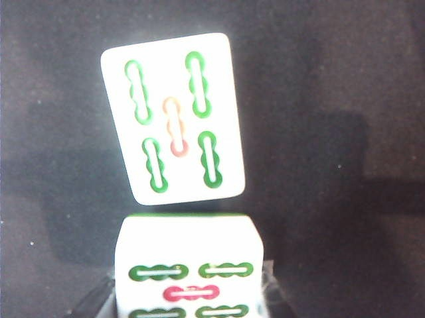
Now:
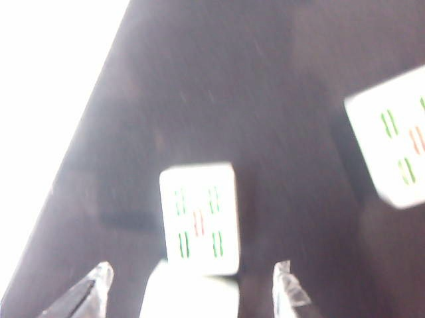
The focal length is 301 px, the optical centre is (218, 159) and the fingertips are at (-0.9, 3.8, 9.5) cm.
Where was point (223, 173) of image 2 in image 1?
[212, 43]
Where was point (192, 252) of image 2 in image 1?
[172, 181]
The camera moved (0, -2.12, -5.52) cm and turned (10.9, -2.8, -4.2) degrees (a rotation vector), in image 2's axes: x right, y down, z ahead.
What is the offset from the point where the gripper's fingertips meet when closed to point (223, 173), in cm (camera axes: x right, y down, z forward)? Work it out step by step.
In image 1: (212, 43)
Lens distortion: small
With the camera's turn undone = (212, 43) rotated by (-10.9, 2.8, 4.2) degrees = (233, 105)
Disparity in y = 105 - 173 = -68 px
Pixels from centre = 105 - 159 = -54 px
Depth = (focal length * move down - pixels from centre * move ahead) / disparity = (301 * (-2.12) - (-54) * (-5.52)) / (-68) = (-638.12 - 298.08) / (-68) = -936.2 / (-68) = 13.8 cm
Right of the camera = (x - centre x) * depth / focal length = (223 - 218) * 13.8 / 301 = 0.2 cm
Down from the camera = (y - centre y) * depth / focal length = (173 - 159) * 13.8 / 301 = 0.6 cm
From the fingertips = (right, down, depth) - fingertips = (0.2, 0.6, 13.8) - (-0.9, 3.8, 9.5) = (1.1, -3.2, 4.3) cm
Would the fingertips close on that exact spot? no
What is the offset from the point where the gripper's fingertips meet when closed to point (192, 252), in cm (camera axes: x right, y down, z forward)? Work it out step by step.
In image 1: (172, 181)
Lens distortion: small
With the camera's turn undone = (172, 181) rotated by (-10.9, 2.8, 4.2) degrees = (182, 237)
Disparity in y = 237 - 252 = -15 px
Pixels from centre = 237 - 159 = 78 px
Depth = (focal length * move down - pixels from centre * move ahead) / disparity = (301 * (-2.12) - 78 * (-5.52)) / (-15) = (-638.12 - (-430.56)) / (-15) = -207.56 / (-15) = 13.8 cm
Right of the camera = (x - centre x) * depth / focal length = (192 - 218) * 13.8 / 301 = -1.2 cm
Down from the camera = (y - centre y) * depth / focal length = (252 - 159) * 13.8 / 301 = 4.3 cm
From the fingertips = (right, down, depth) - fingertips = (-1.2, 4.3, 13.8) - (-0.9, 3.8, 9.5) = (-0.3, 0.5, 4.3) cm
Would the fingertips close on that exact spot? no
